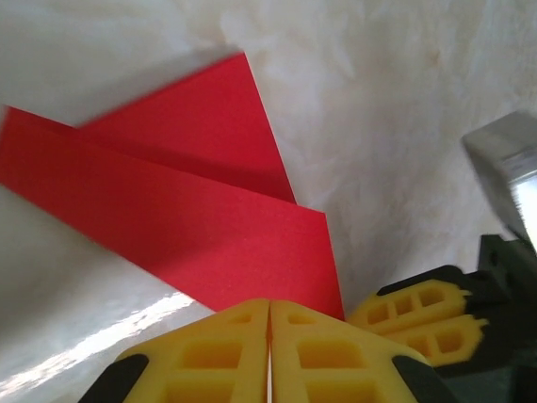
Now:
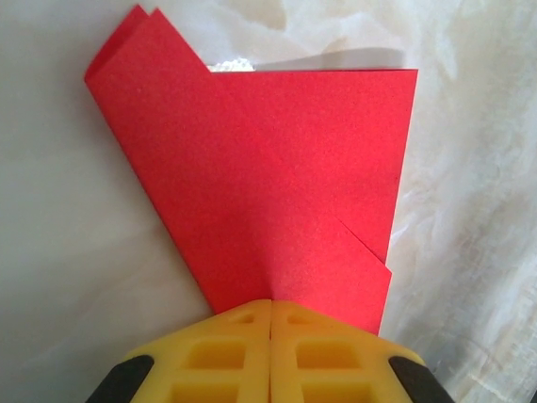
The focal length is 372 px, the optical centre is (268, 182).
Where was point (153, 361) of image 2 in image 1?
on the gripper
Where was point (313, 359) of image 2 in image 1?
moved
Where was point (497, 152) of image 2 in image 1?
[403, 132]
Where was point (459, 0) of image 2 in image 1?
[345, 24]
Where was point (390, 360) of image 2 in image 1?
on the gripper
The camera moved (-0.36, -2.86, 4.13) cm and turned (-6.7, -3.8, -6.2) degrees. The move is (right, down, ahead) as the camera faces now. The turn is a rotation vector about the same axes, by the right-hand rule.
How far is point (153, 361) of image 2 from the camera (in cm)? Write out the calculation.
Same point in image 1: it moves with the camera, so can't triangulate
Depth ≈ 6.3 cm
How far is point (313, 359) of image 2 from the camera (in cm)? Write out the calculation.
Same point in image 1: it moved, so can't triangulate
Depth ≈ 7.3 cm
